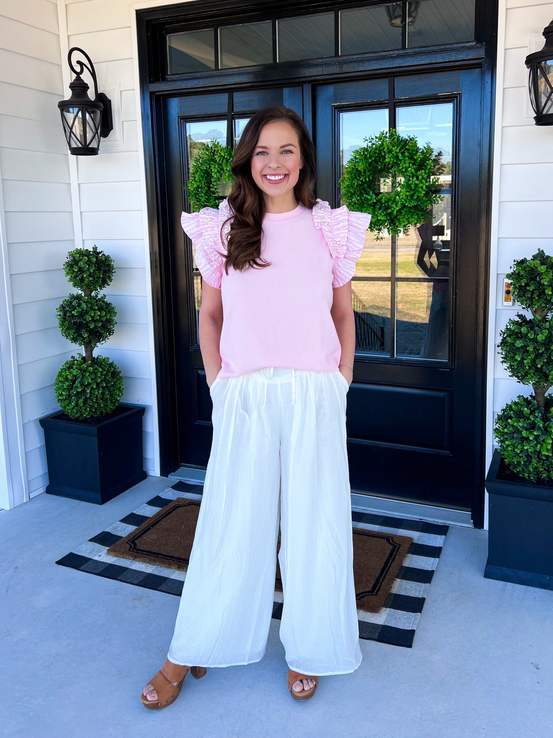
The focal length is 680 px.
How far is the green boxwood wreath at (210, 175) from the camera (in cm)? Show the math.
Edge pixels: (213, 139), (197, 211)
True size ~ 36.6 cm
Apparent size = sqrt((213 - 197)**2 + (211 - 139)**2) = 74 px
Distance from the camera = focal length * true size / apparent size = 680 * 36.6 / 74 = 336.3 cm
